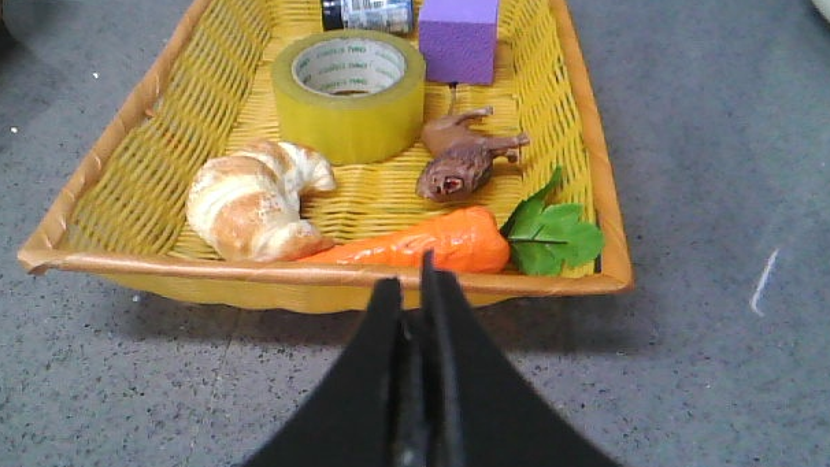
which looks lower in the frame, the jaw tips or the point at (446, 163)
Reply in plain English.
The jaw tips are lower in the frame.
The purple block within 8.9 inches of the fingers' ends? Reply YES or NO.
NO
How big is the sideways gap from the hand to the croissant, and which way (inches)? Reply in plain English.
The left/right displacement of the croissant relative to the tool tip is 3.3 inches to the left.
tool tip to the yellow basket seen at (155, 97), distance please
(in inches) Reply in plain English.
Right now, the yellow basket is 15.0 inches from the gripper tips.
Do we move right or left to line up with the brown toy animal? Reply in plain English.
The side of the gripper that the brown toy animal is on is the right.
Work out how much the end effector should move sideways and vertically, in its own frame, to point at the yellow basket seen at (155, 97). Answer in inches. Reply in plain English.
The in-plane displacement from the gripper axis to the yellow basket seen at (155, 97) amounts to 6.8 inches to the left and 2.4 inches down.
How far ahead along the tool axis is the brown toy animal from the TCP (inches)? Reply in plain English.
Counting only the direction the gripper points, the brown toy animal is ahead of the jaw tips by 11.5 inches.
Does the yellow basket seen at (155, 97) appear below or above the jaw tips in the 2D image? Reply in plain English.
The yellow basket seen at (155, 97) appears above the jaw tips in the 2D image.
